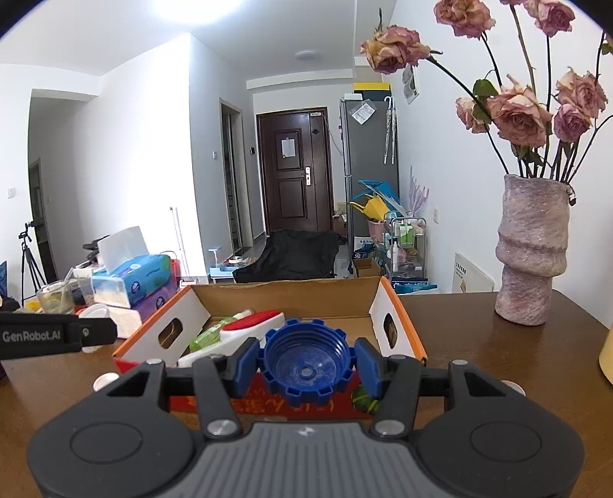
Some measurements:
Camera-to-wooden table @ (478,344) range, in millimetres? Tell me briefly.
=> The scene depth at the wooden table @ (478,344) is 354 mm.
Tell me the distance between the blue notched cap @ (305,366) and the red-and-white brush @ (249,326). Use millimetres. Use a full sentence.
=> As the crow flies, the blue notched cap @ (305,366) to the red-and-white brush @ (249,326) is 224 mm.
I'd like the distance from the camera to the blue notched cap @ (305,366). Use millimetres. Use a full sentence.
=> The estimated depth of the blue notched cap @ (305,366) from the camera is 139 mm.
Work out how far the red cardboard box @ (398,306) is from the wooden table @ (478,344). Use millimetres. Use a full sentence.
=> As the crow flies, the red cardboard box @ (398,306) to the wooden table @ (478,344) is 151 mm.
What's the camera's distance to the red cardboard box @ (398,306), in millimetres? Use a full sentence.
=> Looking through the camera, the red cardboard box @ (398,306) is about 341 mm away.
